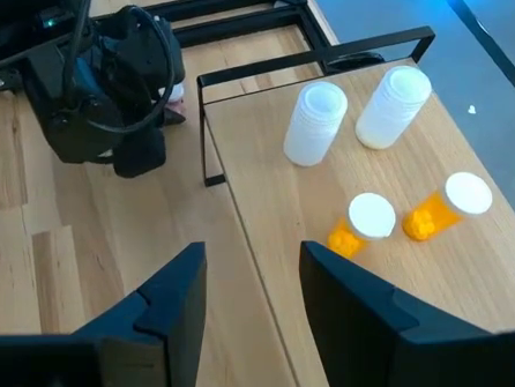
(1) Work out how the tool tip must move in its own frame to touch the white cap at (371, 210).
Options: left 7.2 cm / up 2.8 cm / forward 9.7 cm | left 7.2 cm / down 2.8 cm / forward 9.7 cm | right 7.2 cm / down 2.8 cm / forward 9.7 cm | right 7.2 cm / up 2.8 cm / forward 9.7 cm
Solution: right 7.2 cm / down 2.8 cm / forward 9.7 cm
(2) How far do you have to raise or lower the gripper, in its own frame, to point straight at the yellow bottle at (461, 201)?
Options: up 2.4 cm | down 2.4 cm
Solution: down 2.4 cm
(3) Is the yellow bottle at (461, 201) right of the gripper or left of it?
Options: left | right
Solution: right
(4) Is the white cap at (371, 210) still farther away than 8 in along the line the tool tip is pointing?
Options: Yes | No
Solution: No
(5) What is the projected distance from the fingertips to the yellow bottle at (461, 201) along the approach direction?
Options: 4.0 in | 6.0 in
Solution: 4.0 in
